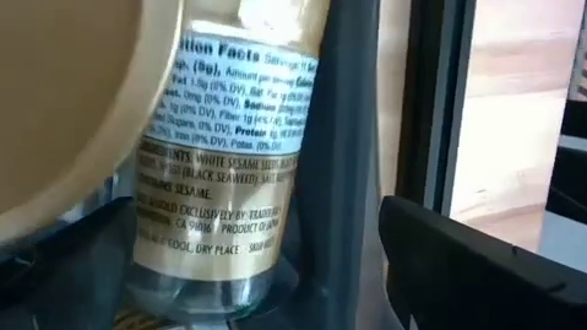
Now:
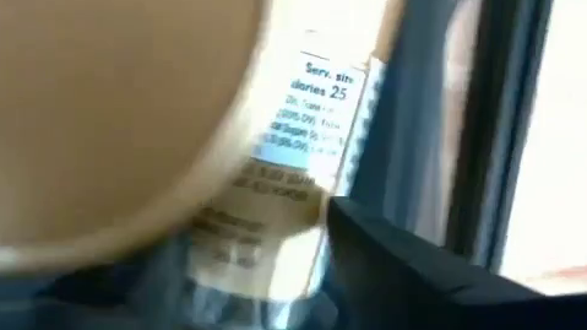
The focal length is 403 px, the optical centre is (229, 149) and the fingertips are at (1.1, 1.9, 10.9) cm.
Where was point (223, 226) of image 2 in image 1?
[174, 215]
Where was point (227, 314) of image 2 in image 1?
[184, 296]
